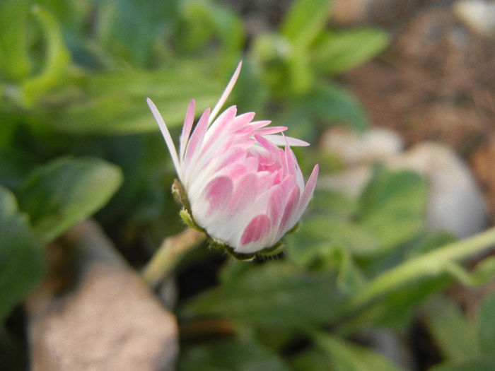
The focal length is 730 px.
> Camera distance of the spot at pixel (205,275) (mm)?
103 mm
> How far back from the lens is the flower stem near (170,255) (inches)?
2.7 in
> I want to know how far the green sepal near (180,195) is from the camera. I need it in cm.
5.8 cm
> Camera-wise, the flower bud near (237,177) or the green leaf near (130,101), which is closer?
The flower bud
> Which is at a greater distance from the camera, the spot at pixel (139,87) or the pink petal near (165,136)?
The spot at pixel (139,87)
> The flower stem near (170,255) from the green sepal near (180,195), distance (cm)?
1.2 cm
